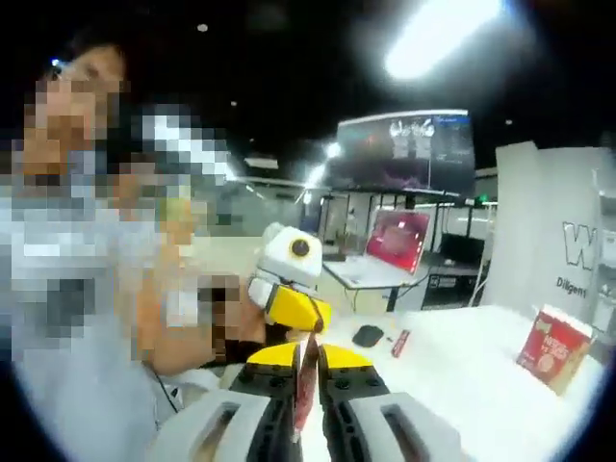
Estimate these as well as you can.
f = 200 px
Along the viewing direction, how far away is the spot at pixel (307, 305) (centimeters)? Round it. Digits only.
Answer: 13
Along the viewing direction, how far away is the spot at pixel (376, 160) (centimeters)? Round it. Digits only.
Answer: 72
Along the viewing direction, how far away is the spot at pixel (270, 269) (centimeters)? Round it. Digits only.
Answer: 24
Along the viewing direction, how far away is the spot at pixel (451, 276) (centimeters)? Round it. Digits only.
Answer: 201
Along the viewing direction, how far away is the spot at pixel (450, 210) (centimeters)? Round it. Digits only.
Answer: 347
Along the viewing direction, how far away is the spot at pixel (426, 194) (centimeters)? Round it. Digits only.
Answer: 60
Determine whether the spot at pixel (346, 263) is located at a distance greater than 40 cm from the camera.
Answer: Yes
